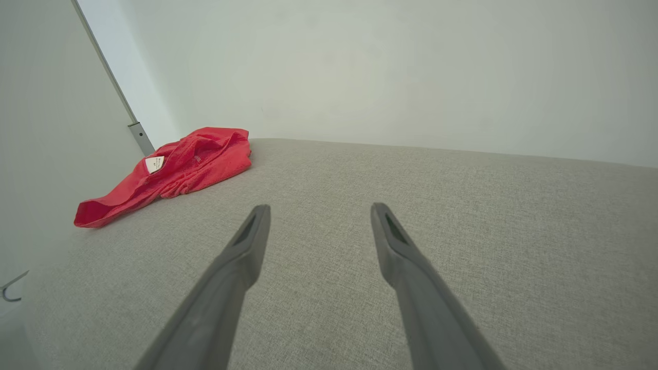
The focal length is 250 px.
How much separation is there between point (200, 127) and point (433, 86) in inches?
33.55

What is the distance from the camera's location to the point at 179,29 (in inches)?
29.97

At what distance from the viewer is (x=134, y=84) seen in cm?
95.4

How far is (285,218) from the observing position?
281mm

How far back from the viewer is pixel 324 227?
0.844 ft

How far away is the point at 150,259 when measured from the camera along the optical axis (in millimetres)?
282

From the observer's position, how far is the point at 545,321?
150mm

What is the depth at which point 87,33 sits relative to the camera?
2.620 ft

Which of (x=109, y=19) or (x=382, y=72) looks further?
(x=109, y=19)

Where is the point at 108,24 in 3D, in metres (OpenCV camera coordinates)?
(-0.784, -0.643, 0.839)

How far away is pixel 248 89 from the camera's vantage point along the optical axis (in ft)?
2.437

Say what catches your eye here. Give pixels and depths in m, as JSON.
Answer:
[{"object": "garment", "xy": [175, 169], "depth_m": 0.403}]

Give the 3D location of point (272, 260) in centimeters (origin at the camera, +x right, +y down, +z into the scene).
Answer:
(-5.3, 5.3, 23.5)

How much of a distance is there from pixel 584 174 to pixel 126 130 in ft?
4.239

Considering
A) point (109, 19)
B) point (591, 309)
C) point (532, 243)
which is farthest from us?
point (109, 19)

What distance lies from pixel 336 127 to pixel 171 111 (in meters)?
0.776

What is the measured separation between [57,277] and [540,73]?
2.535 feet

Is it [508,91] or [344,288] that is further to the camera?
[508,91]
